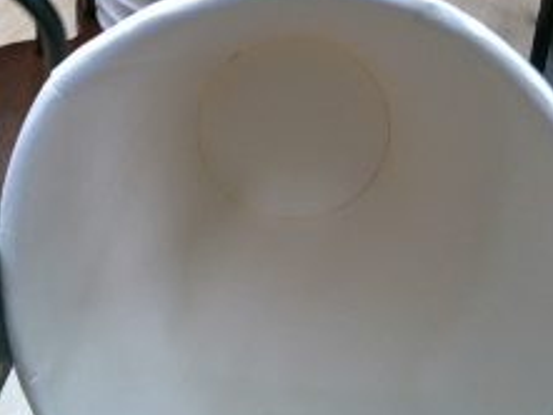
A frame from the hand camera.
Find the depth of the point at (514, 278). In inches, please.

Looks like 3.1 inches.

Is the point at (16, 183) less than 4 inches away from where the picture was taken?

Yes

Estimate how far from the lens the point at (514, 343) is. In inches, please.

It's roughly 3.1 inches from the lens.

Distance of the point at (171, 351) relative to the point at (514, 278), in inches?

Just about 2.2 inches.

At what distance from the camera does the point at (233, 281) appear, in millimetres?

Roughly 112 millimetres.

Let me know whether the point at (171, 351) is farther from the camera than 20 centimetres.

No

